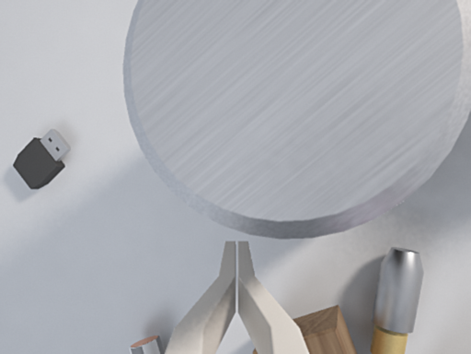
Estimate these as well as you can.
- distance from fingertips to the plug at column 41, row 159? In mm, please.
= 112
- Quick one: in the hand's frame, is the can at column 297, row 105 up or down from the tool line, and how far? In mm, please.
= 86 up
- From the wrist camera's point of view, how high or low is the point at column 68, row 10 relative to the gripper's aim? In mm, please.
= 77 up
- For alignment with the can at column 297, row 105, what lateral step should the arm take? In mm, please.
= 12 right
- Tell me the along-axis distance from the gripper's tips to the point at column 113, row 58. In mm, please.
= 82
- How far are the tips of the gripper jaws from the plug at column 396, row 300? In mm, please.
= 63
